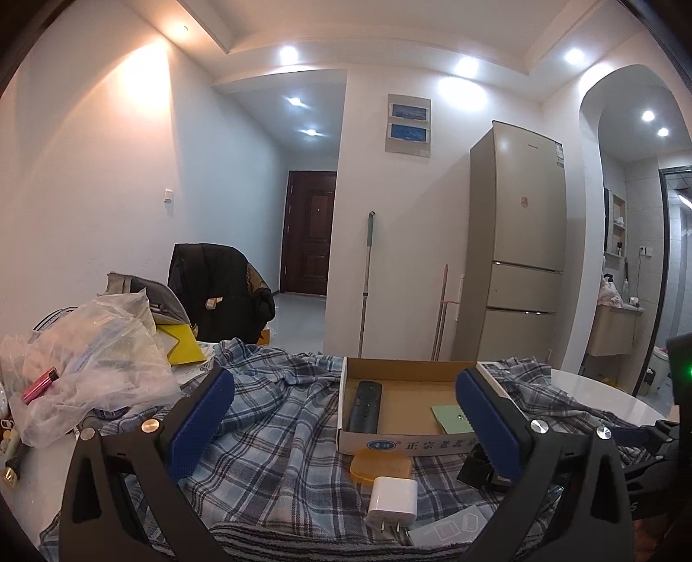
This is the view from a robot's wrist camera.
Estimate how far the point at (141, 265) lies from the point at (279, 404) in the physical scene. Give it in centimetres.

It's about 177.2 cm.

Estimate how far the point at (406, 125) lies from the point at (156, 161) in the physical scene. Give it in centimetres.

It's about 183.3 cm.

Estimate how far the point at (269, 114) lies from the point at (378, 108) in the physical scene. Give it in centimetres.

It's about 169.2 cm.

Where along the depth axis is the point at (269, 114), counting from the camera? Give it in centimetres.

Approximately 258.5 cm.

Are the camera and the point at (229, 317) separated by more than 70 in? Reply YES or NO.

NO

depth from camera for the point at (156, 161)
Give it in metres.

About 1.378 m from the camera.

